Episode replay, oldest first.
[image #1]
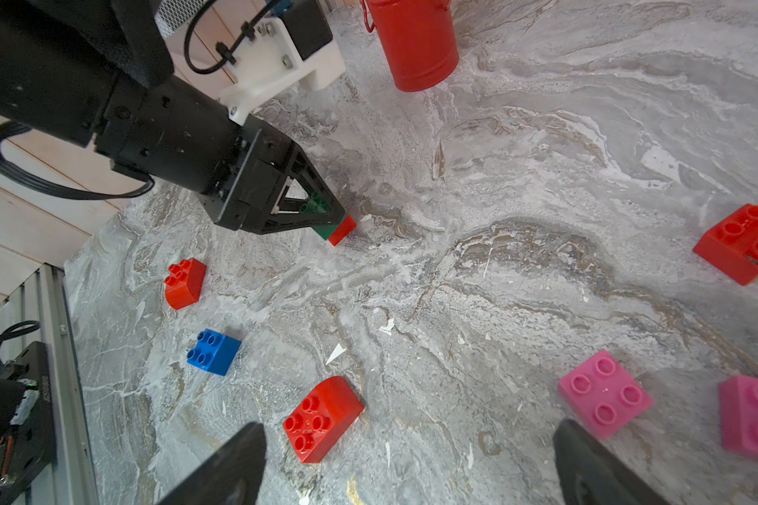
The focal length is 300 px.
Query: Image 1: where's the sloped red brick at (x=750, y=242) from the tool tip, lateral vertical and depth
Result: The sloped red brick at (x=750, y=242) is 195 mm right, 21 mm up and 102 mm forward.
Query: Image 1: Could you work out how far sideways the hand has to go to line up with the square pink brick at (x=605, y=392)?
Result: 104 mm right, approximately.
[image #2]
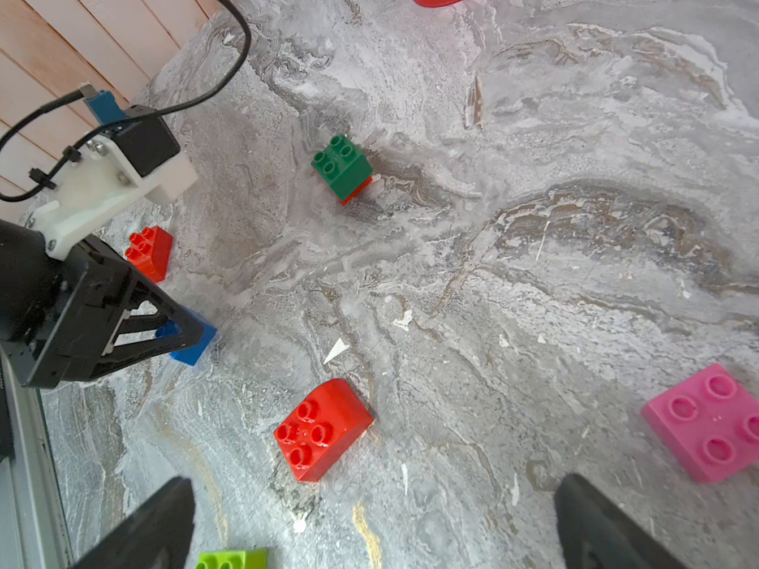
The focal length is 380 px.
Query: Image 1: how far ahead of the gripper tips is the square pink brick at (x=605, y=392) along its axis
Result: Approx. 57 mm.
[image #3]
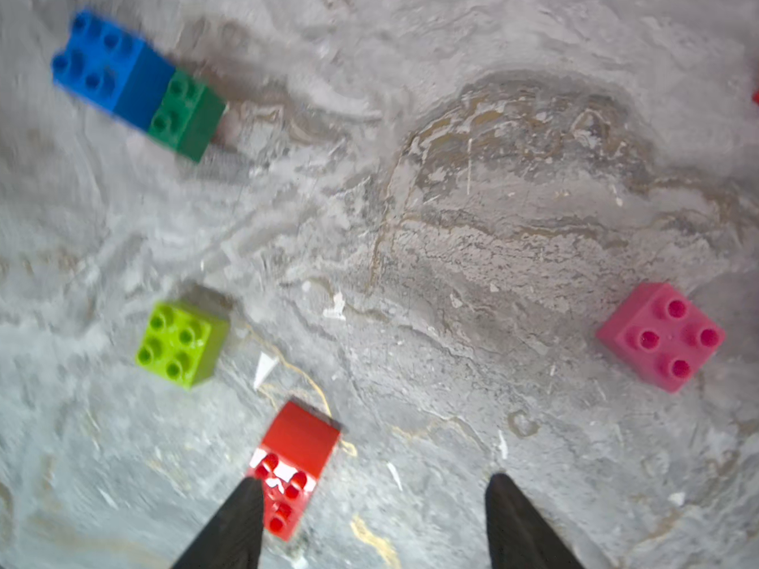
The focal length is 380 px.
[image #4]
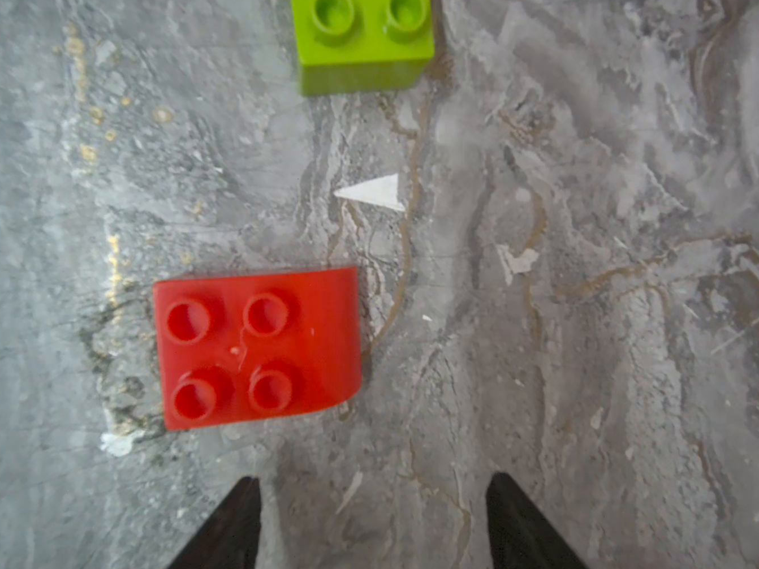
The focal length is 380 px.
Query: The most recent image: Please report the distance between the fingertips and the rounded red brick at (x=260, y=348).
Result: About 46 mm from the rounded red brick at (x=260, y=348).
